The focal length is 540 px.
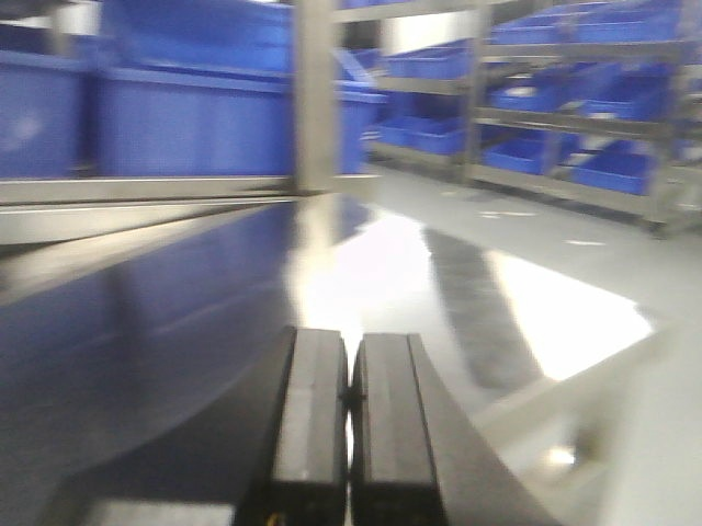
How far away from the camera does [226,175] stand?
76.3 centimetres

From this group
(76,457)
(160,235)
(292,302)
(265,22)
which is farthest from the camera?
(265,22)

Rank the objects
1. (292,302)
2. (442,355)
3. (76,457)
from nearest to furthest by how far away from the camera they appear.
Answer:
(76,457)
(442,355)
(292,302)

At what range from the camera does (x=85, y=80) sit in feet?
2.579

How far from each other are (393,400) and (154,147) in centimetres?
76.7

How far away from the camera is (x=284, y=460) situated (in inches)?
3.09

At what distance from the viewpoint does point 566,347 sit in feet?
1.396

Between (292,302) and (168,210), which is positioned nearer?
(292,302)

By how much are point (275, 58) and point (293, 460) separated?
33.22 inches

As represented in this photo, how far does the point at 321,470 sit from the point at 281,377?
2.3cm

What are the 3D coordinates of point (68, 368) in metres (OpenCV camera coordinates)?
(-0.190, 0.090, 0.388)

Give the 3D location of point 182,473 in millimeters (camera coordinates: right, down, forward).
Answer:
(-19, 29, 67)

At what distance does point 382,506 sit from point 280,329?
14.85 inches

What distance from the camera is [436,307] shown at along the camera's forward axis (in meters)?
0.489

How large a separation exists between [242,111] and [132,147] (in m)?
0.175

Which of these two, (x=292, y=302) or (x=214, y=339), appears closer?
(x=214, y=339)

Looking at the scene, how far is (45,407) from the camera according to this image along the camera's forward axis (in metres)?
0.344

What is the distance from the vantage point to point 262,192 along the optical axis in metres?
0.782

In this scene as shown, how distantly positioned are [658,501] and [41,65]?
157.6 centimetres

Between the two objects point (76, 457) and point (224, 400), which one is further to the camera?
point (76, 457)

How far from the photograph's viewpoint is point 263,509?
0.072 metres

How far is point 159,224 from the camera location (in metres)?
0.734

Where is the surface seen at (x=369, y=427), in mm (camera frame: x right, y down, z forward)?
(5, 29, 84)
